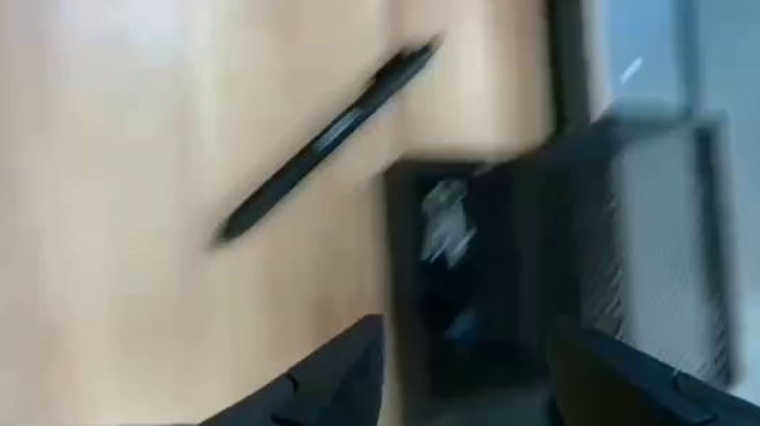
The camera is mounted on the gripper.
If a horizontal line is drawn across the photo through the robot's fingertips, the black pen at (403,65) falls above it.
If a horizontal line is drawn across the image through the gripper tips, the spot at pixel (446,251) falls above it.
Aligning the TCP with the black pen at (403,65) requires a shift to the left.
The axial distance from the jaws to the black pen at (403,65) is 14.8 centimetres.
